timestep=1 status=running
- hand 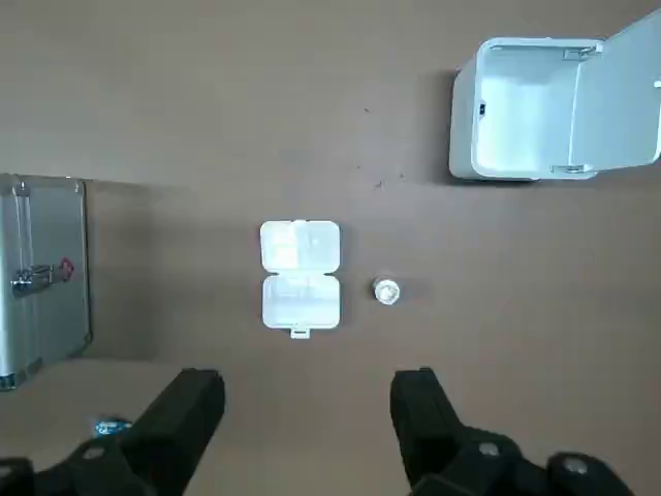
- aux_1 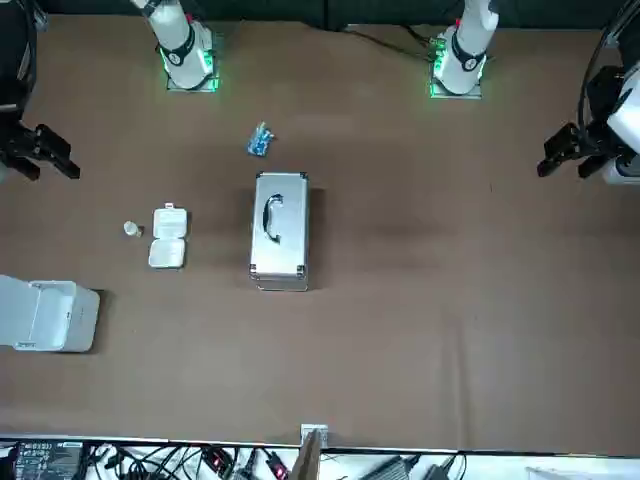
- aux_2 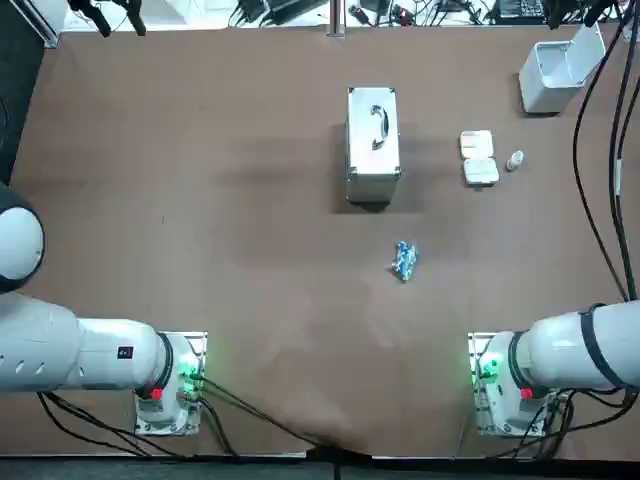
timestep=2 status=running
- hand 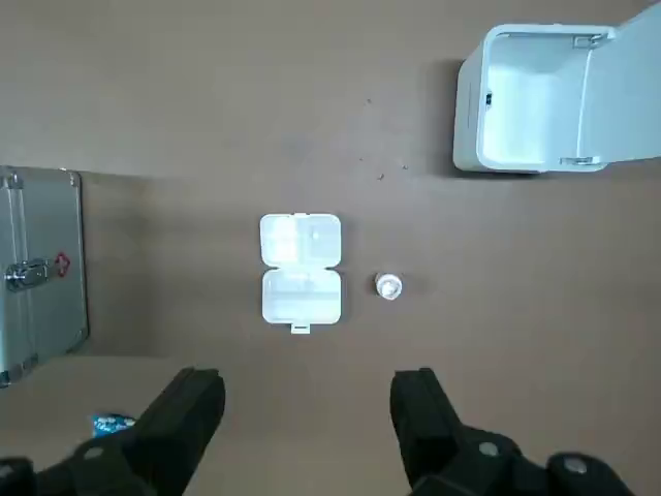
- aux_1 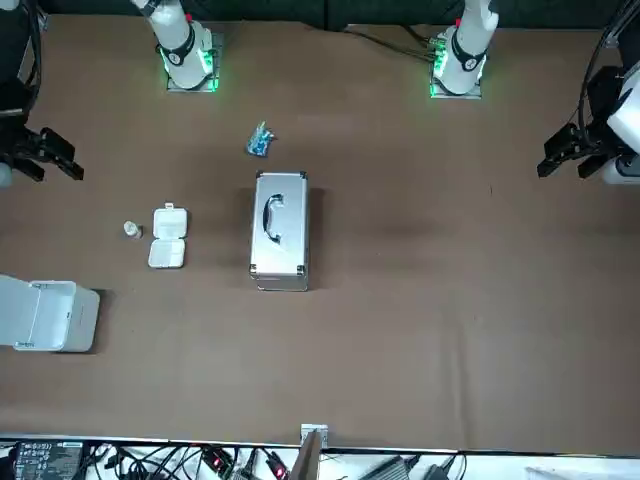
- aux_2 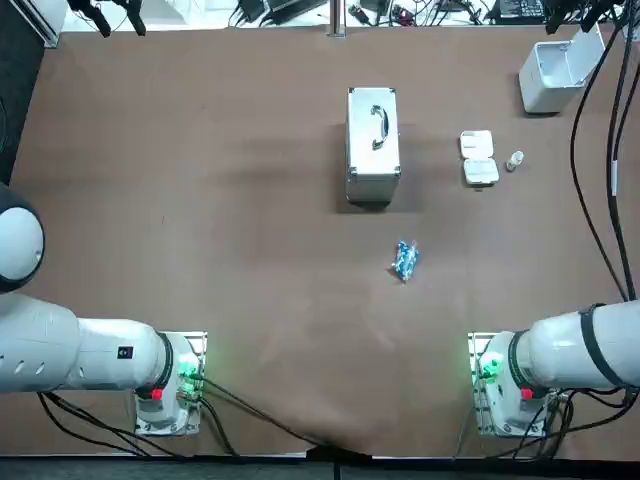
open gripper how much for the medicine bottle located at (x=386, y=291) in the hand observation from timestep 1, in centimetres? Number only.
3.8

